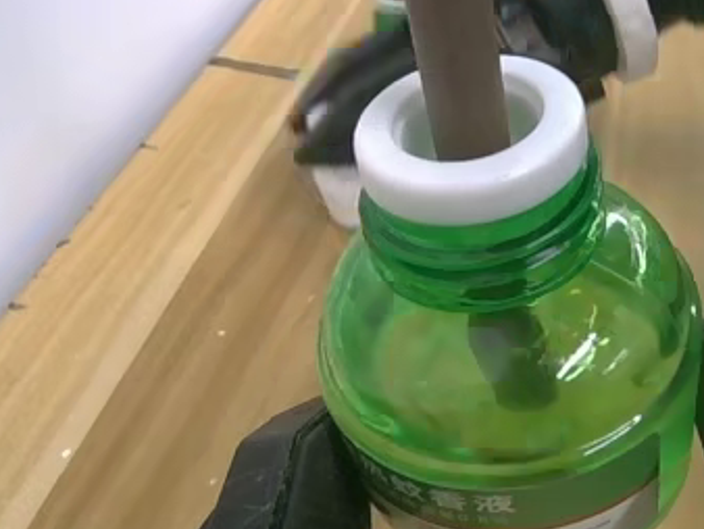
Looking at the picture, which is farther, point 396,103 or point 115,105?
point 115,105

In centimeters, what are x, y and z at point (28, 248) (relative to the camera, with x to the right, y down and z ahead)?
(-11.3, -0.5, 30.9)

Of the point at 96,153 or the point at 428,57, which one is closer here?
the point at 428,57

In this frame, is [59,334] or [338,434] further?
[59,334]

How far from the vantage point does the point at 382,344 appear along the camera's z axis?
0.273 ft

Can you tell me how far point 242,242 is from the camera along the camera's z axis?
11.01 inches

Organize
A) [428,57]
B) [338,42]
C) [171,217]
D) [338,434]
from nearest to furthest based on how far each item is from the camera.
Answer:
[428,57], [338,434], [171,217], [338,42]

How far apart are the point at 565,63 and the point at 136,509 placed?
0.547 ft

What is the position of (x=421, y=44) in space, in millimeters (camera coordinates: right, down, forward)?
(6, -18, 71)

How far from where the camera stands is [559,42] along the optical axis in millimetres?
234

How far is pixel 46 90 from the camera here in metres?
0.30

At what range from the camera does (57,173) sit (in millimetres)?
317

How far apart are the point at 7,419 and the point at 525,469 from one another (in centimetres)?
18.2

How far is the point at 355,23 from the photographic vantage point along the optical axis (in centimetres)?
41.3

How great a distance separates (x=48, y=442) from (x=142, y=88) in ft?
0.60

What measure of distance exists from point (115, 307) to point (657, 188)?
0.644 feet

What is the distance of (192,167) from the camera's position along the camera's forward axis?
0.31 metres

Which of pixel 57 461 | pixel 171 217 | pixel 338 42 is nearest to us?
pixel 57 461

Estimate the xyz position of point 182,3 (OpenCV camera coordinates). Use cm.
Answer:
(-7.2, -11.2, 37.9)

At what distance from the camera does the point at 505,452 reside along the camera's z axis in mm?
78

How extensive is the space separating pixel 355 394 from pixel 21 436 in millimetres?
161

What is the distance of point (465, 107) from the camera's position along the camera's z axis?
0.236 ft

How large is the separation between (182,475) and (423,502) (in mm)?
139
